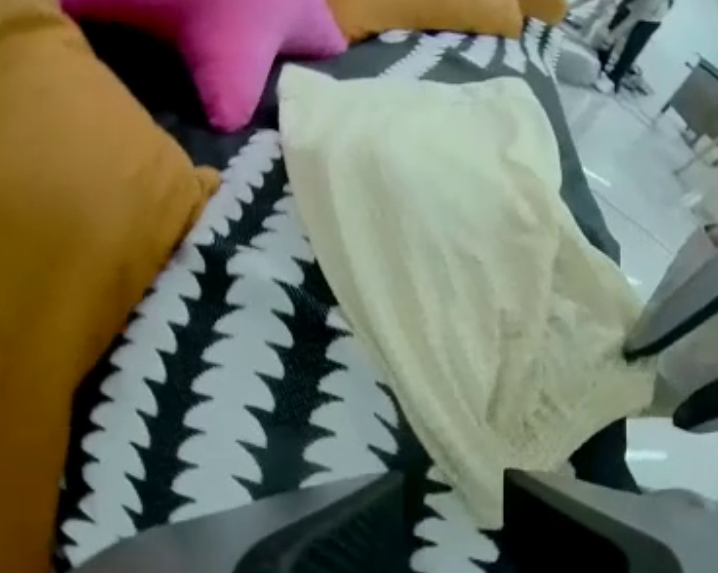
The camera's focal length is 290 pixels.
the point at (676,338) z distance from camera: 0.096m
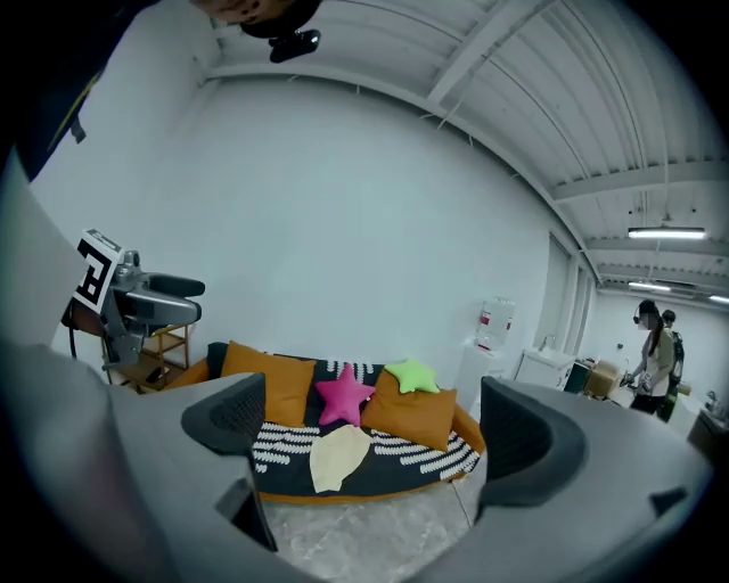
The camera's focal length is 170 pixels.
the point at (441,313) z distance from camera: 1.320m
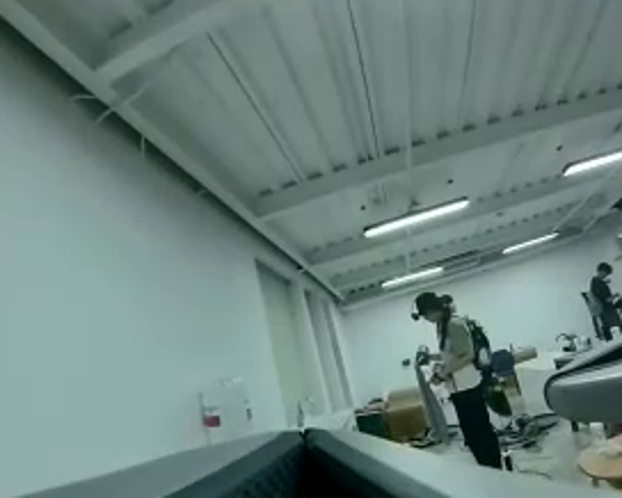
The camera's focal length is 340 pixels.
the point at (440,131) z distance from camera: 2.625m
